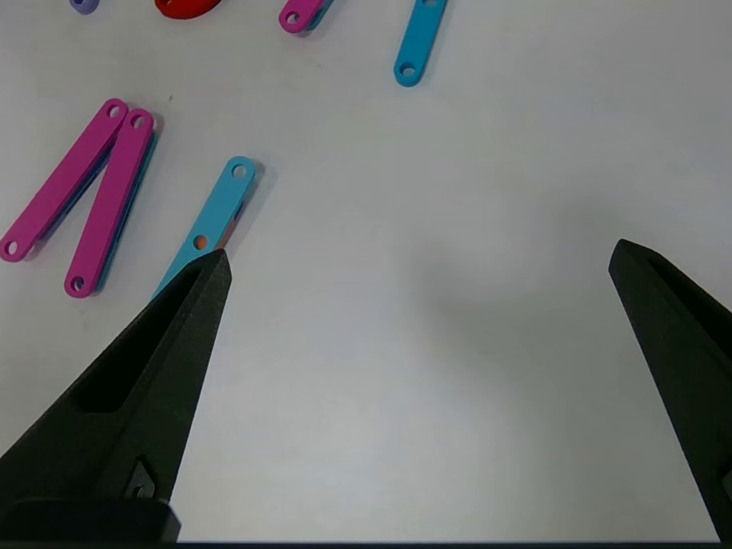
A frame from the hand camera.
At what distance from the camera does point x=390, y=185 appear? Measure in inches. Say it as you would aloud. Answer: Twelve inches
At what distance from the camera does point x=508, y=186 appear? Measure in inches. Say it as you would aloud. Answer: Eleven inches
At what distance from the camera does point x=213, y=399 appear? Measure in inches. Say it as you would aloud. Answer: Twelve inches
